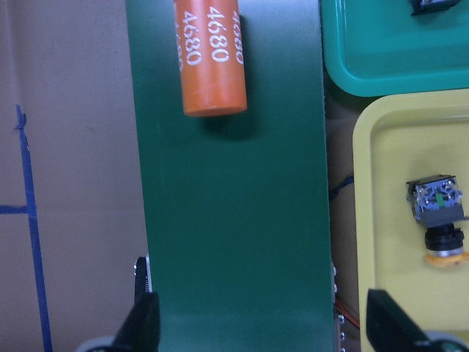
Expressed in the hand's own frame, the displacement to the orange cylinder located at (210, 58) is 0.03 m to the left, 0.13 m up and 0.07 m forward.
